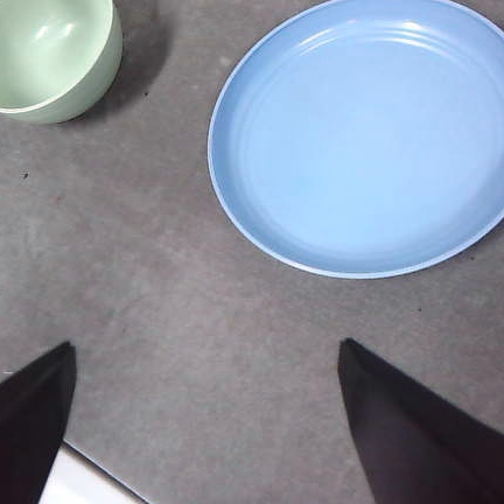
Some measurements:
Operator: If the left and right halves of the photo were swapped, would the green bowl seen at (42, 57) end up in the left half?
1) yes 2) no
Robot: 2
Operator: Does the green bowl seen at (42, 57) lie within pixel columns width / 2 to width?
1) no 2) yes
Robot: 1
